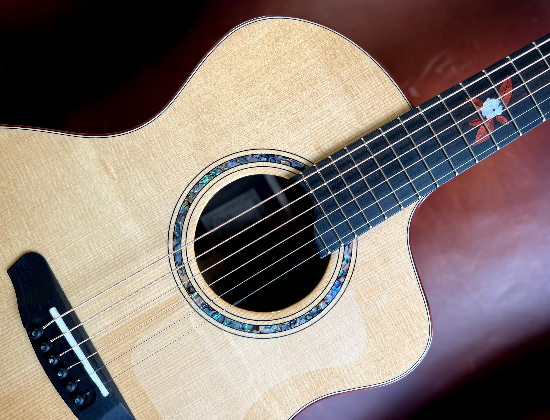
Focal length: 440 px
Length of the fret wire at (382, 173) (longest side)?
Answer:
0.055 m
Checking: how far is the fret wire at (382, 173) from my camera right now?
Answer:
0.326 m
